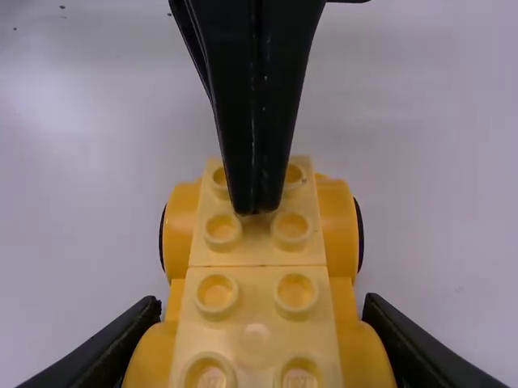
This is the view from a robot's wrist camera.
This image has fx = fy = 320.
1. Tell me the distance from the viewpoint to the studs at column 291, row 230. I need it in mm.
Roughly 78 mm
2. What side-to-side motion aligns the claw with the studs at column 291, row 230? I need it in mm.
7 mm right
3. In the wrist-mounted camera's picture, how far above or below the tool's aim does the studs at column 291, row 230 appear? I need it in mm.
31 mm up
